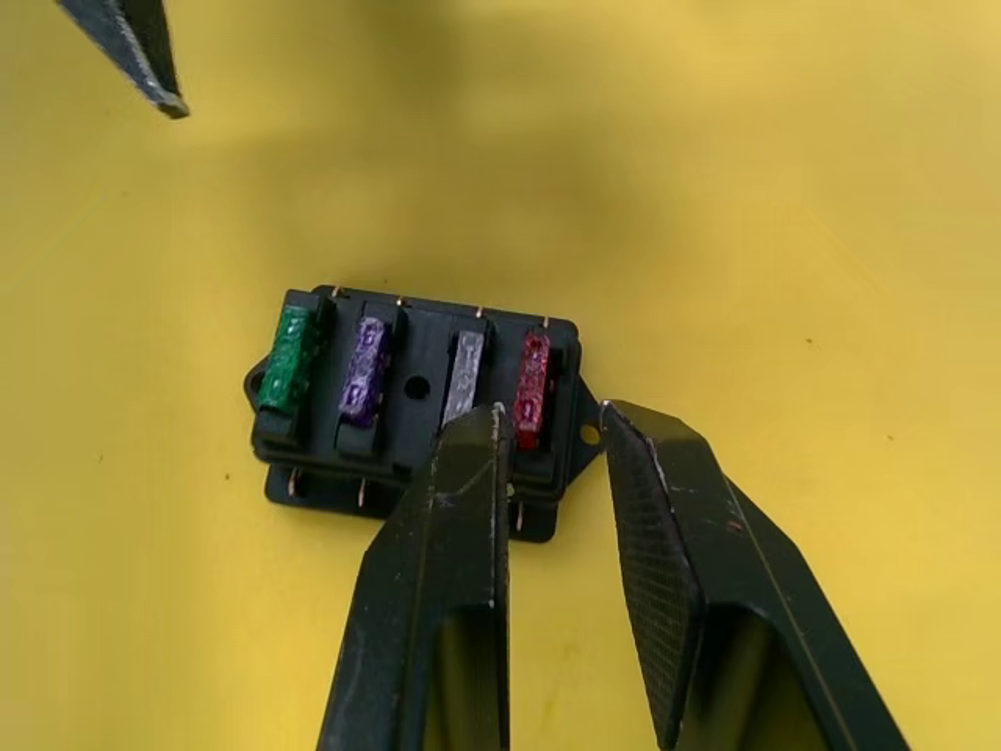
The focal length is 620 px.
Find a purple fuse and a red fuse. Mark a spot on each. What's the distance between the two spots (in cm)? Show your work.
Purple fuse: pixel (369, 359), depth: about 12.4 cm
Red fuse: pixel (529, 398), depth: about 12.2 cm
Offset in the image plane: about 3.3 cm
Depth offset = 12.4 - 12.2 = 0.2 cm
Straight-line distance = sqrt(offset in the image plane^2 + depth offset^2) = sqrt(3.3^2 + 0.2^2) = 3.3 cm
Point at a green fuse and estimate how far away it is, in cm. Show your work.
Location: (287, 376)
Opposite edges: (277, 410), (306, 309)
Size in the image = sqrt((306 - 277)^2 + (410 - 309)^2) = 105 px
Real size: about 2.1 cm
Depth = focal length * real size / size in the image = 620 * 2.1 / 105 = 12.4 cm
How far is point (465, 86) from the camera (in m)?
0.161
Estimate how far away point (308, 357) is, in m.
0.125
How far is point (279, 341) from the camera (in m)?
0.125
